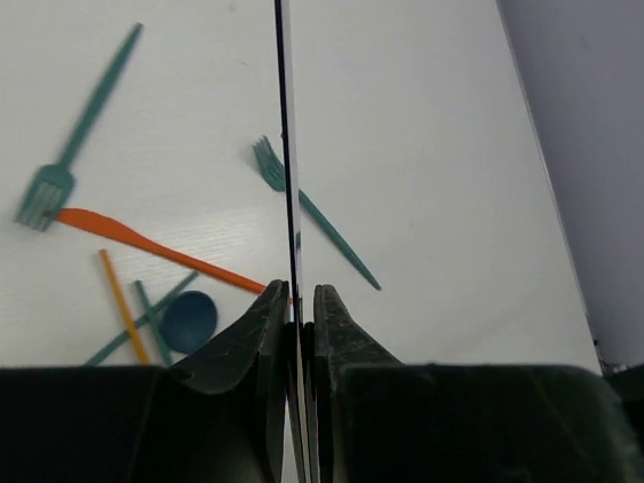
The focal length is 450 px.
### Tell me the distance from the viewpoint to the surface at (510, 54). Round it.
Approximately 65 cm.

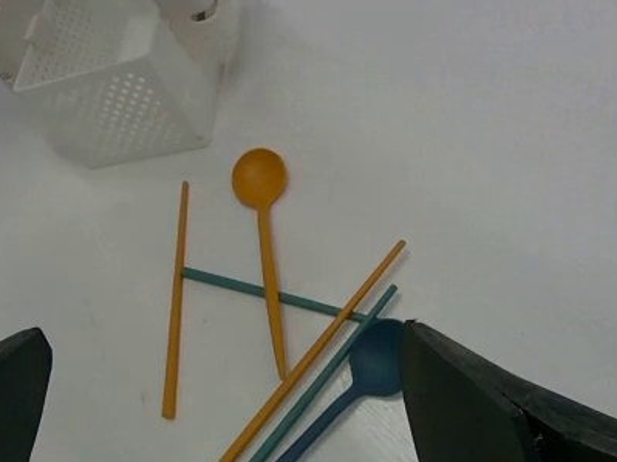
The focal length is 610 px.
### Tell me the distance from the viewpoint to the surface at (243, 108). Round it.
Approximately 50 cm.

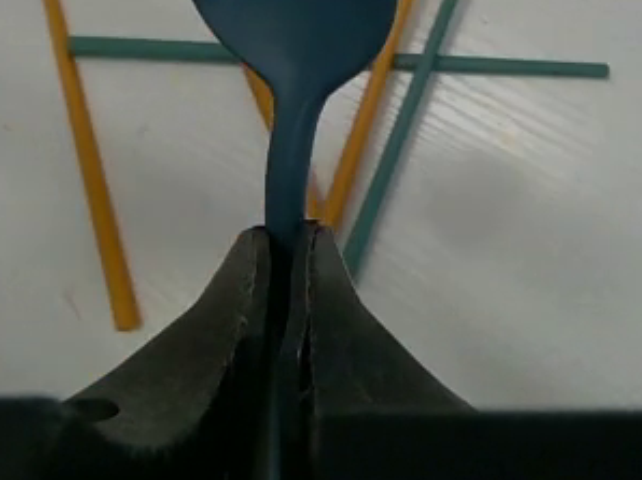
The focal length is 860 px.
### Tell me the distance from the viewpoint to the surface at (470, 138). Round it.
Approximately 26 cm.

